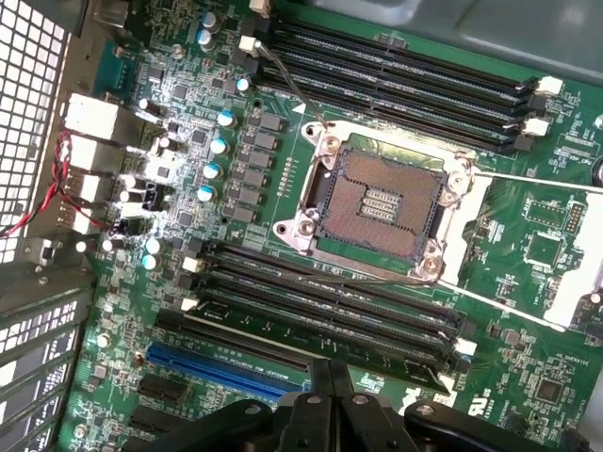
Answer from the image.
How far does the camera sit from the point at <115, 324>? The point at <115, 324> sits 0.217 m from the camera.
Tell me the distance from the camera to the point at <97, 266>. Along the camera's viewing axis, the point at <97, 266> is 0.215 m out.
distance camera the point at <169, 150> In this image, the depth of the point at <169, 150> is roughly 0.208 m.
Depth reading at the point at <15, 85>? The point at <15, 85> sits 0.150 m from the camera.
